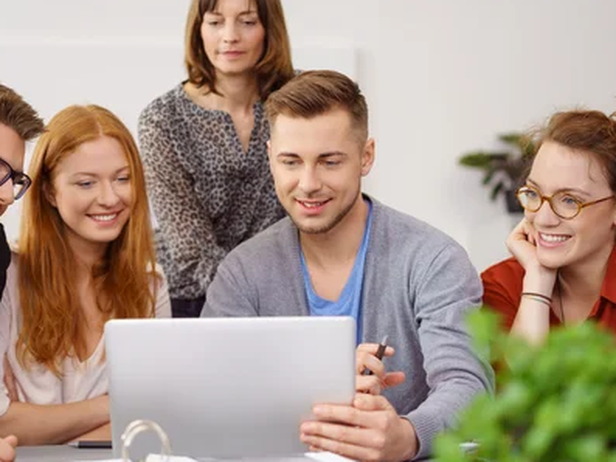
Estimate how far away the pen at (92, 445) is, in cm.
190.4
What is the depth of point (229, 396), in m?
1.505
